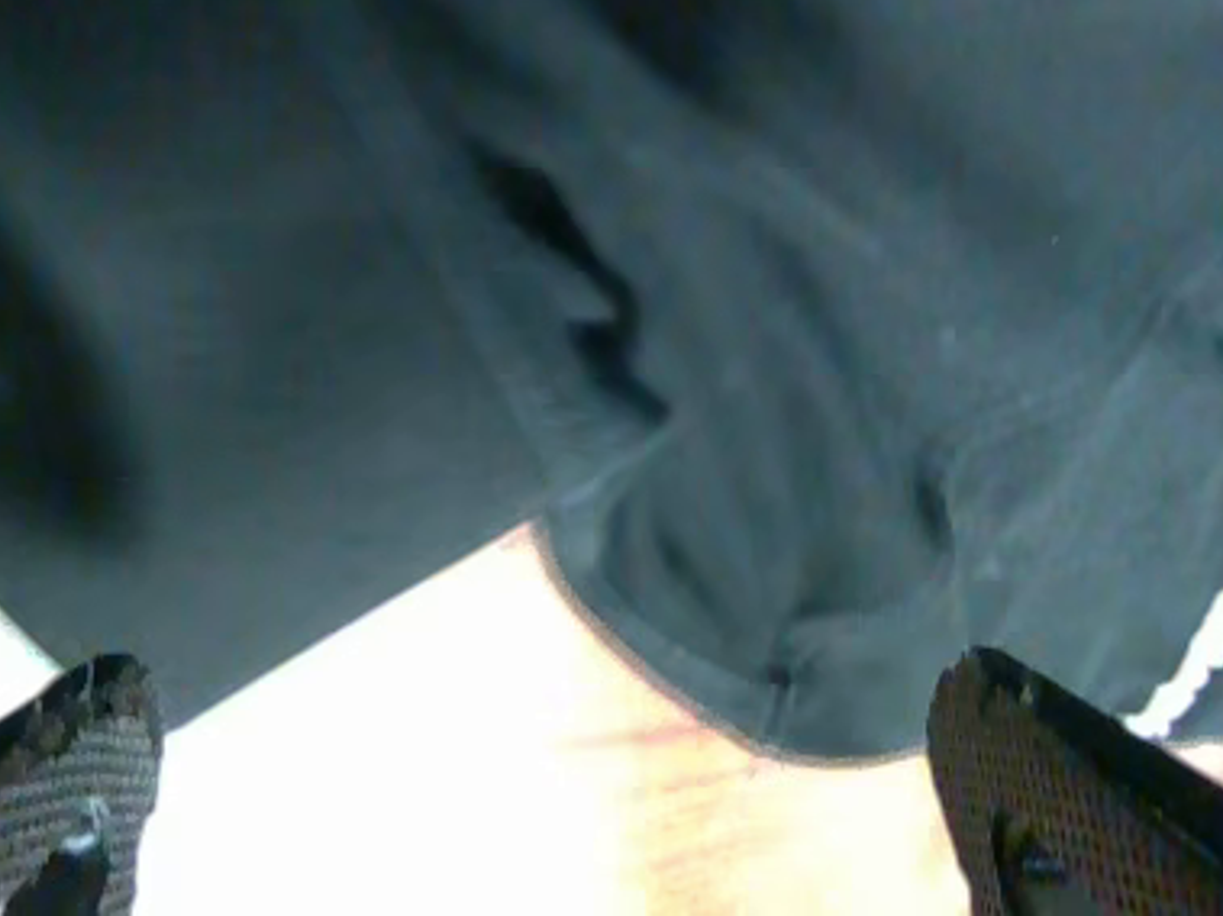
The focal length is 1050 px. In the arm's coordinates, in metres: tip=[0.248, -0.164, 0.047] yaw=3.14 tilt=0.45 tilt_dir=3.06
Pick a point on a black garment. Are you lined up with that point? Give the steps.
Black garment: pixel (824, 172)
Spot straight below the gripper: (360, 406)
Error right in the image ≈ 0.072 m
Error up in the image ≈ 0.023 m
Image right, in the arm's axes = (cos(yaw), sin(yaw)) = (cos(3.14), sin(3.14)) = (-1.000, 0.002)
Image up, in the arm's axes = (-sin(yaw), cos(yaw)) = (-0.002, -1.000)
Move = error right × image right + error up × image up = 0.072 × (-1.000, 0.002) + 0.023 × (-0.002, -1.000) = (-0.072, -0.023) m
Target = tip + move = (0.248, -0.164) + (-0.072, -0.023) = (0.176, -0.187) m
Distance to move = √((-0.072)² + (-0.023)²) = 0.076 m
Lined up (within 0.02 m)? 0.076 ≥ 0.02, so no
